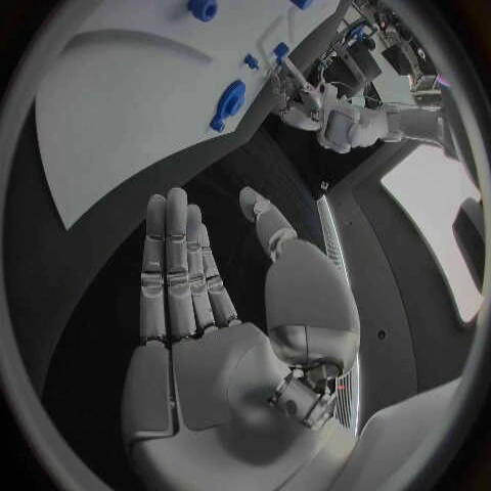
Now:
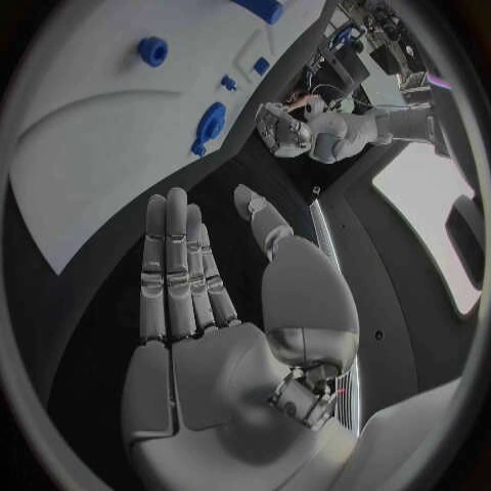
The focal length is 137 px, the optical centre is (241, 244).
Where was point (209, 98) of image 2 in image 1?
[232, 74]
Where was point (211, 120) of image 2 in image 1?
[232, 96]
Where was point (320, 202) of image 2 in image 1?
[328, 198]
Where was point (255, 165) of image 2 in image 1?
[264, 155]
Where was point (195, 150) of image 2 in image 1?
[214, 125]
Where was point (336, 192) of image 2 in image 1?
[344, 189]
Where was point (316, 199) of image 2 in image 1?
[324, 195]
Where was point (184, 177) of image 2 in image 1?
[199, 154]
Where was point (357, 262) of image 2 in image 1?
[363, 260]
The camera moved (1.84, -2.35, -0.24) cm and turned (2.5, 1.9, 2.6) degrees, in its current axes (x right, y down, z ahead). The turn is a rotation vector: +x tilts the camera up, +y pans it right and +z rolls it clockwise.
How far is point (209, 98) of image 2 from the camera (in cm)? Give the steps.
Match in image 1: (232, 74)
Lens distortion: too large to triangulate
Depth by eye ≈ 14.0 cm
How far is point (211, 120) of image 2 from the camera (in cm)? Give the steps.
Match in image 1: (232, 96)
Lens distortion: too large to triangulate
Depth by eye ≈ 16.8 cm
